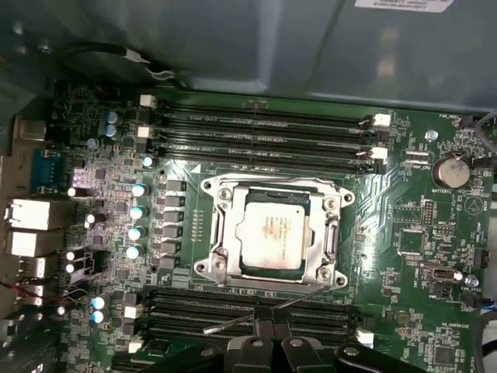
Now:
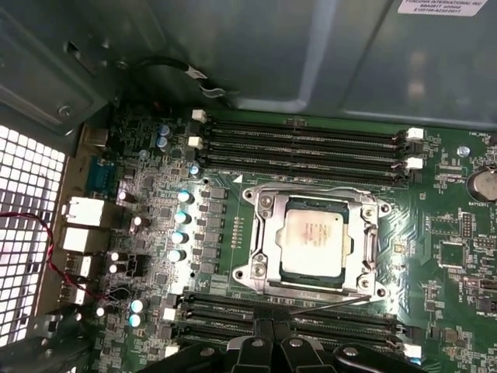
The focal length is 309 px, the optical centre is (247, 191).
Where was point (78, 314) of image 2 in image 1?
[39, 314]
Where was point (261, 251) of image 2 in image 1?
[221, 245]
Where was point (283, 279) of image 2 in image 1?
[243, 272]
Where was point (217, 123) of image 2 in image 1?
[170, 108]
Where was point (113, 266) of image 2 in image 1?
[70, 266]
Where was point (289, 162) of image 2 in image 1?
[249, 150]
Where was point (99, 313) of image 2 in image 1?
[61, 312]
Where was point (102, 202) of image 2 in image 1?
[47, 204]
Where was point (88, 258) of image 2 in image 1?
[42, 259]
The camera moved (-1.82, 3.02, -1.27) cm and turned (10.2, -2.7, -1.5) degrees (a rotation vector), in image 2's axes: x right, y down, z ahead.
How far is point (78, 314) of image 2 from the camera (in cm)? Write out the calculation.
In image 1: (39, 314)
Lens distortion: small
Corrected for the turn = (39, 314) rotated by (-10.2, 2.7, 1.5) degrees = (38, 372)
Parallax in y = 372 - 314 = 58 px
Pixels from centre = 372 - 191 = 181 px
Depth = (focal length * move down - pixels from centre * move ahead) / parallax = (309 * 3.02 - 181 * (-1.27)) / 58 = (933.18 - (-229.87)) / 58 = 1163.05 / 58 = 20.1 cm
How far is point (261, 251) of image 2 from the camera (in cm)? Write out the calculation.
In image 1: (221, 245)
Lens distortion: small
Corrected for the turn = (221, 245) rotated by (-10.2, 2.7, 1.5) degrees = (233, 303)
Parallax in y = 303 - 251 = 52 px
Pixels from centre = 303 - 191 = 112 px
Depth = (focal length * move down - pixels from centre * move ahead) / parallax = (309 * 3.02 - 112 * (-1.27)) / 52 = (933.18 - (-142.24)) / 52 = 1075.42 / 52 = 20.7 cm
